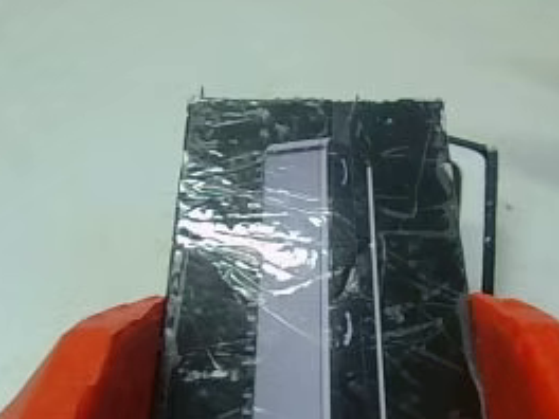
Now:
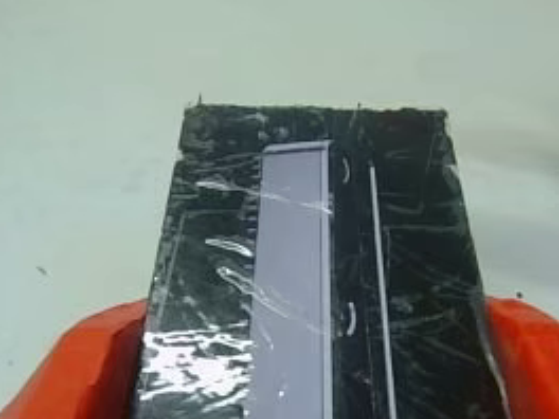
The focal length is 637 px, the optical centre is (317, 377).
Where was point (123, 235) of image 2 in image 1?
hidden
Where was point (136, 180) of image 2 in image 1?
[279, 86]
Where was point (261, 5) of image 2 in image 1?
out of view
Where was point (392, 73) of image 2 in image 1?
[506, 9]
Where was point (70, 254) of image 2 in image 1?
hidden
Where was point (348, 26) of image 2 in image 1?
out of view
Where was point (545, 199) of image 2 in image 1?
out of view
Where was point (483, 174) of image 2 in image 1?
out of view
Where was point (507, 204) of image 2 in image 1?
out of view
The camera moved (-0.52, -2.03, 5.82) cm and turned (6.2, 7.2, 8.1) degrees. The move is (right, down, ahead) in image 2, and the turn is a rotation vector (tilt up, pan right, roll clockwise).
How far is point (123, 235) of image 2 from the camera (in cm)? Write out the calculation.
Match in image 1: hidden, so can't triangulate
Depth by eye ≈ 16.4 cm
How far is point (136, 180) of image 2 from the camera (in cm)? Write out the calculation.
Match in image 1: (279, 86)
Lens distortion: small
Without the rotation = (279, 86) rotated by (-6.2, -7.2, -8.1) degrees = (166, 174)
Disparity in x = 166 - 136 = 30 px
Pixels from centre = 166 - 317 = -151 px
Depth = (focal length · move right - pixels from centre · move ahead) / disparity = (637 · (-0.52) - (-151) · 5.82) / 30 = (-331.24 - (-878.82)) / 30 = 547.58 / 30 = 18.3 cm
